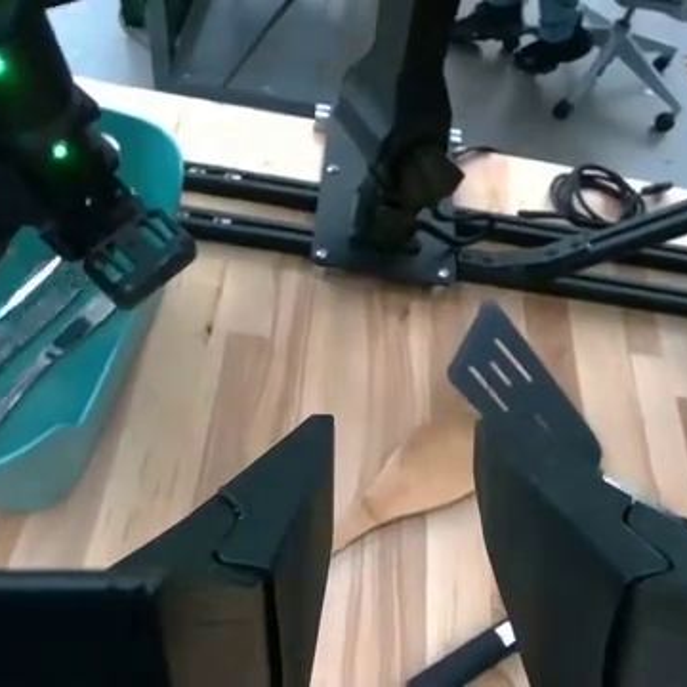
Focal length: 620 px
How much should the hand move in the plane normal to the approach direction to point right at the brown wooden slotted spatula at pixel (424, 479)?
right by 0.045 metres, then down by 0.194 metres

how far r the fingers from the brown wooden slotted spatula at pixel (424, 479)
0.364 metres

